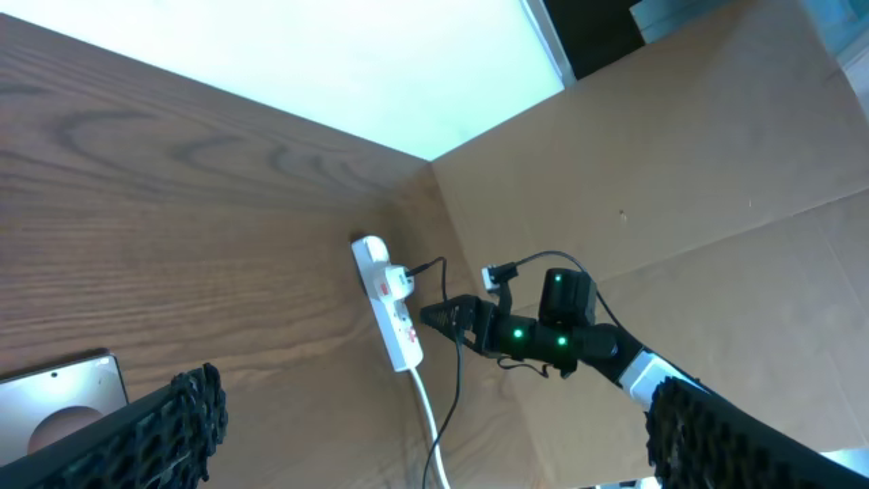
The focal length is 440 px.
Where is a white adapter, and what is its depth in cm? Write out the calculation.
Position in the image: (387, 283)
Edges: (371, 236), (417, 364)
Size in the image = √((417 - 371)² + (364 - 236)²) = 136 px
True size ≈ 20.3 cm
Distance = focal length × true size / size in the image = 440 × 20.3 / 136 = 65.7 cm
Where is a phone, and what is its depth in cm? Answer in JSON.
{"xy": [59, 395], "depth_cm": 29.0}
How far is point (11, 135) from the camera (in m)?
0.327
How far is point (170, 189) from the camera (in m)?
0.429
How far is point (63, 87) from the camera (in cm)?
37.4
